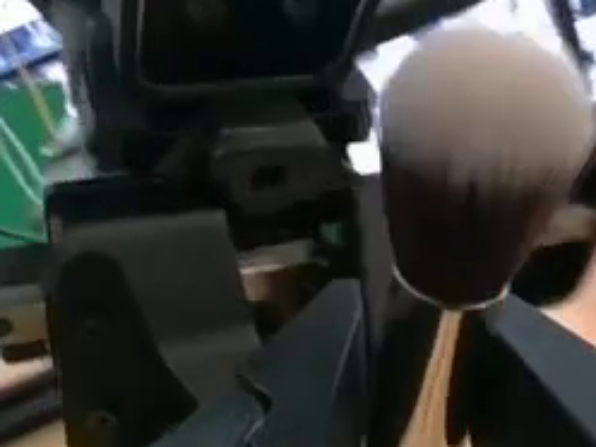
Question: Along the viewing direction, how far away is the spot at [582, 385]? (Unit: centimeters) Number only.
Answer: 7

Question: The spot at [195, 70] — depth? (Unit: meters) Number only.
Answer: 0.16

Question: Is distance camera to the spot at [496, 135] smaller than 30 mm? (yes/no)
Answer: No.

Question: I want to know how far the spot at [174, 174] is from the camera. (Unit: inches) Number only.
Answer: 6

